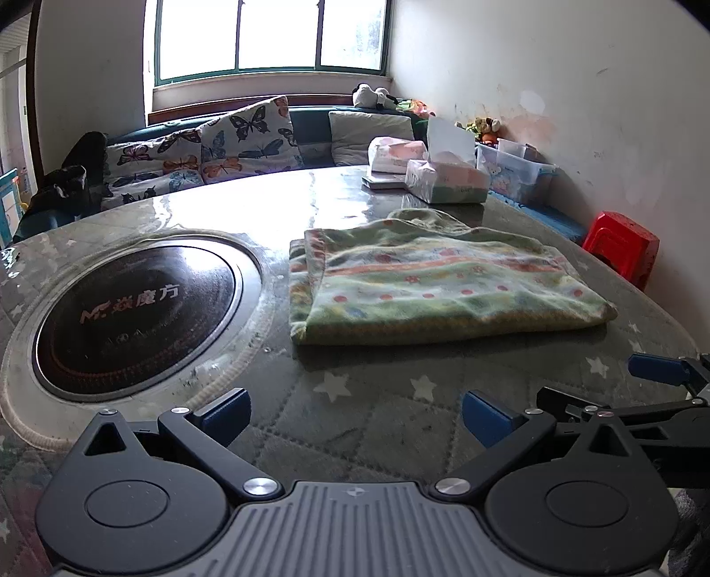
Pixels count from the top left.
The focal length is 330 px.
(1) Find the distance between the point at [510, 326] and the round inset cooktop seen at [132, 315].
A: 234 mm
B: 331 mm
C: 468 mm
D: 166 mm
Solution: B
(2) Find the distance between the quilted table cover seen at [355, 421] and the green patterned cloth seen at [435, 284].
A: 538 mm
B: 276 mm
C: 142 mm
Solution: C
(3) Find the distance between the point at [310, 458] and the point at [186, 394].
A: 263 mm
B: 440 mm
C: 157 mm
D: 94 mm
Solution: D
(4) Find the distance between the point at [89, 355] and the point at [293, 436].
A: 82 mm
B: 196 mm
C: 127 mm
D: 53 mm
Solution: B
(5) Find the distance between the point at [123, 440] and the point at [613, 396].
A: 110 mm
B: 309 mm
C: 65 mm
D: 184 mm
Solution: B
